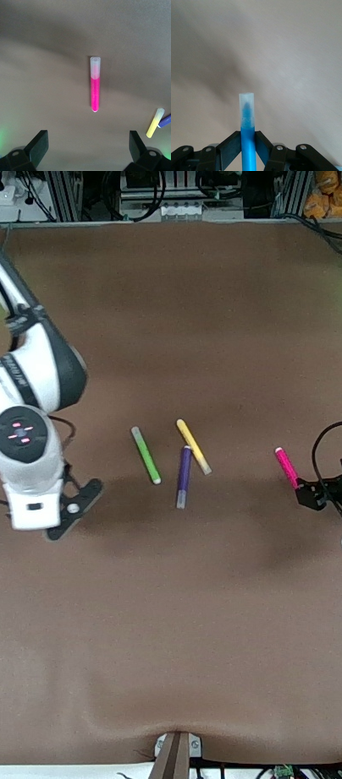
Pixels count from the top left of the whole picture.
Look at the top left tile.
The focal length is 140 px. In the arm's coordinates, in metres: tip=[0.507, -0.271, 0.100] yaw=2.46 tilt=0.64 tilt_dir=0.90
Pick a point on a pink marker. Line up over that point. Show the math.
Pink marker: at (95, 85)
Spot straight below the gripper: (90, 83)
Gap right in the image: about 0.008 m
Gap up in the image: about -0.005 m
Image right, in the arm's axes = (cos(yaw), sin(yaw)) = (cos(2.46), sin(2.46)) = (-0.777, 0.630)
Image up, in the arm's axes = (-sin(yaw), cos(yaw)) = (-0.630, -0.777)
Move = gap right * image right + gap up * image up = 0.008 * (-0.777, 0.630) + (-0.005) * (-0.630, -0.777) = (-0.003, 0.009) m
Target = tip + move = (0.507, -0.271) + (-0.003, 0.009) = (0.504, -0.262) m
Length of the move = sqrt((-0.003)^2 + 0.009^2) = 0.009 m
Lined up before moving (within 0.02 m)? 0.009 < 0.02, so yes
